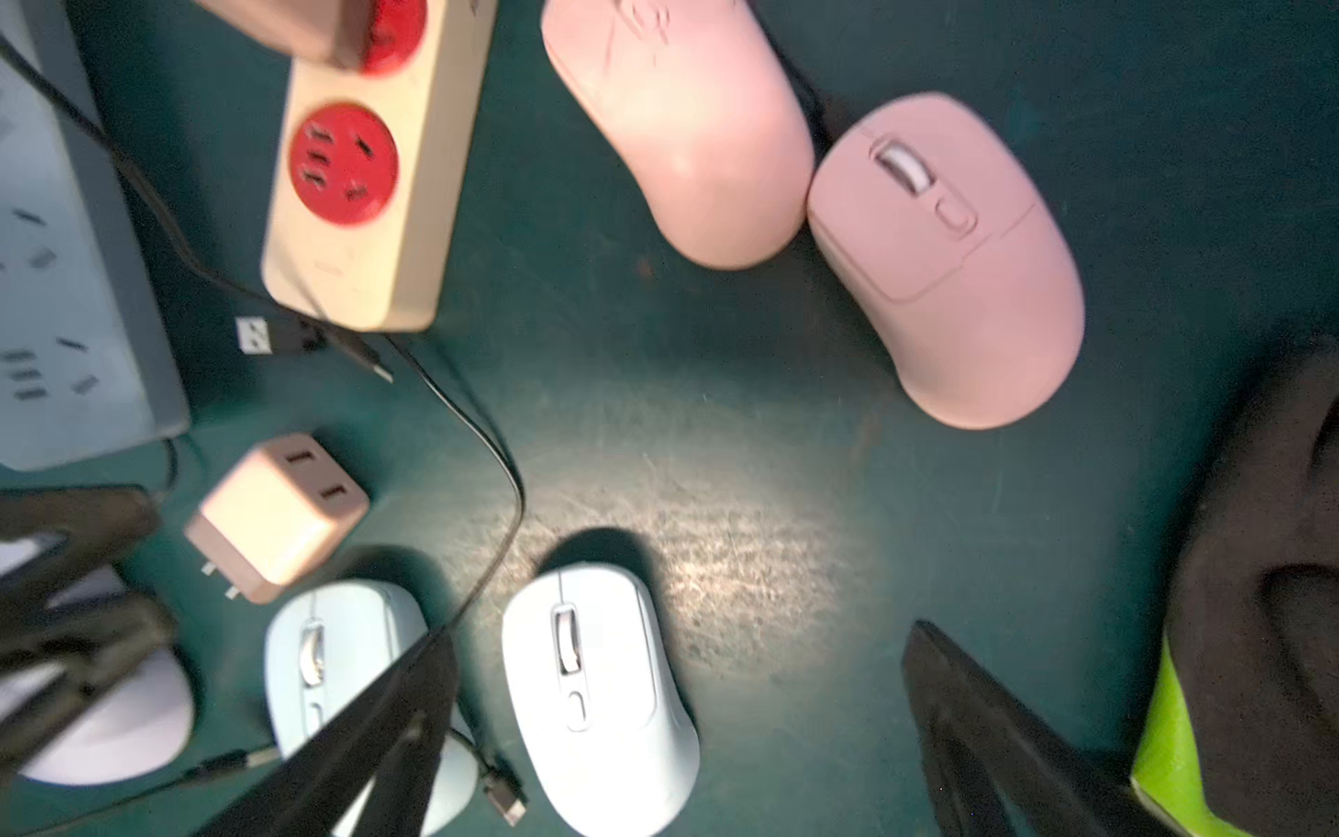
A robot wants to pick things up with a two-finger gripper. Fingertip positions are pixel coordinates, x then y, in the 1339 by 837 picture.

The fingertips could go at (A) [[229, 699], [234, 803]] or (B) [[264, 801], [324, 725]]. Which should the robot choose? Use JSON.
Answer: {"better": "A", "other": "misses"}

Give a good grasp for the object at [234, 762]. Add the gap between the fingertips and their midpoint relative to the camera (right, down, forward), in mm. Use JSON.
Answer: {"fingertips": [[230, 783], [234, 718]], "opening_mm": 30, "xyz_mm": [-192, 146, 206]}

